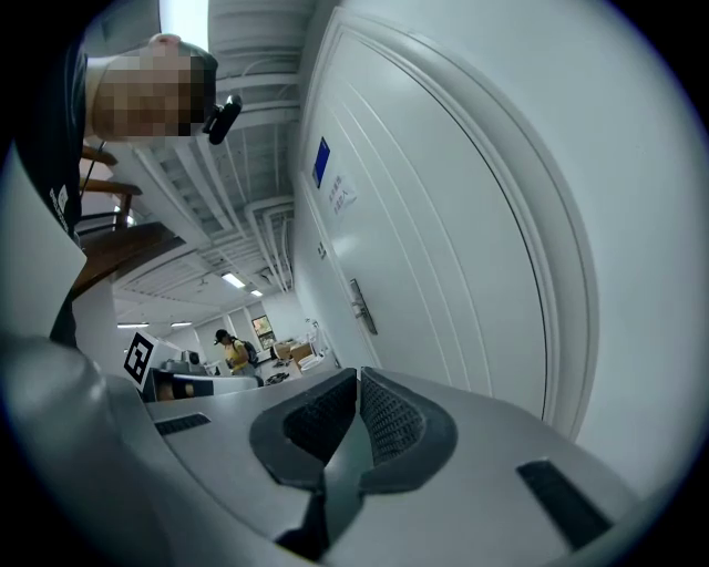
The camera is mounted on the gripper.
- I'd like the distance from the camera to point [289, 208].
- 1.80 m
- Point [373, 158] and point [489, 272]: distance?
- 0.51 m
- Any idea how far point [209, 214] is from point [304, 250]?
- 1.33 m
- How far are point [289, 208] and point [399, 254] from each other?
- 1.74 m
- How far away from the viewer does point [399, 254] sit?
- 0.58 m
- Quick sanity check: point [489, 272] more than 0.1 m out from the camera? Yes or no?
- Yes
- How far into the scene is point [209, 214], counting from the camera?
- 1.60 m
